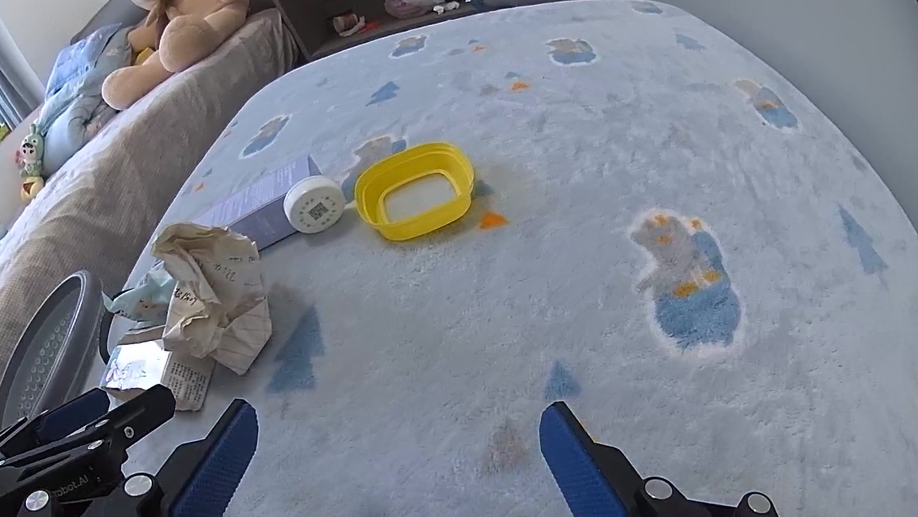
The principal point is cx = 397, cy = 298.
**Question:** Give the 3D coordinates of the teddy bear relative to the camera origin, in inches, with the axis convention x right, y down, z forward.
**Answer:** (-36.4, -47.8, 43.6)

**Question:** With the camera at the origin and axes x right, y down, z forward, what are the coordinates of the white round lid in inches?
**Answer:** (-2.2, -2.3, 9.6)

